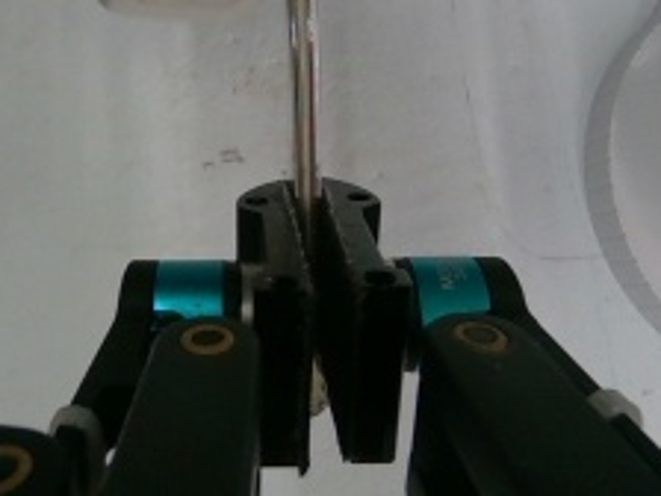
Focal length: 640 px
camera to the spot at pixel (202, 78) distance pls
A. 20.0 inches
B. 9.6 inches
B.
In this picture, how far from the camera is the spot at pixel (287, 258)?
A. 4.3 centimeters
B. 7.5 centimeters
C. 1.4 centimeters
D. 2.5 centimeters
B.
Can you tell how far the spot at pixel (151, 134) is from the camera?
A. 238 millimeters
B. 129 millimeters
A.
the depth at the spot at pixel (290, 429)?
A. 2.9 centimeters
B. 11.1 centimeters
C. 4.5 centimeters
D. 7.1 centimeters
D.
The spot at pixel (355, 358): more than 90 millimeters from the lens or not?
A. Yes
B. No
B.
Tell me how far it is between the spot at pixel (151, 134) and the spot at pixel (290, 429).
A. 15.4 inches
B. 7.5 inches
B.
